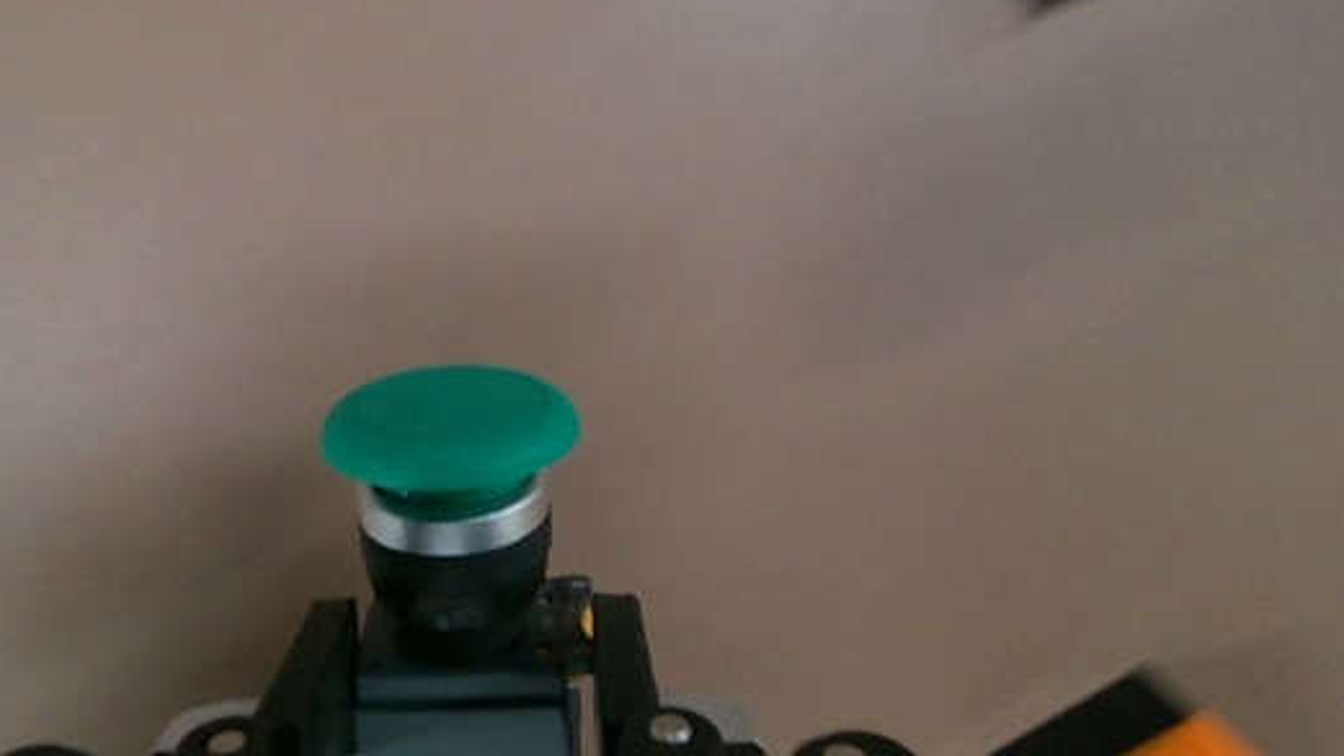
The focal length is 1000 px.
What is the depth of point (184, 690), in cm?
36.8
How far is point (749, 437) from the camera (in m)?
0.35
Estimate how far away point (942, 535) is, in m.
0.35
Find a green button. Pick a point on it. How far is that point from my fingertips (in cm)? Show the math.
Where the fingertips would meet: at (471, 649), depth ≈ 16.4 cm
Green button: at (447, 442), depth ≈ 13.6 cm
Ahead = object depth - fingertip depth = 13.6 - 16.4 = -2.8 cm
Right of the fingertips ≈ -0.1 cm
Down from the fingertips ≈ -3.8 cm
Straight-line distance = √(ahead² + right² + down²) = √((-2.8)² + (-0.1)² + (-3.8)²) = 4.7 cm
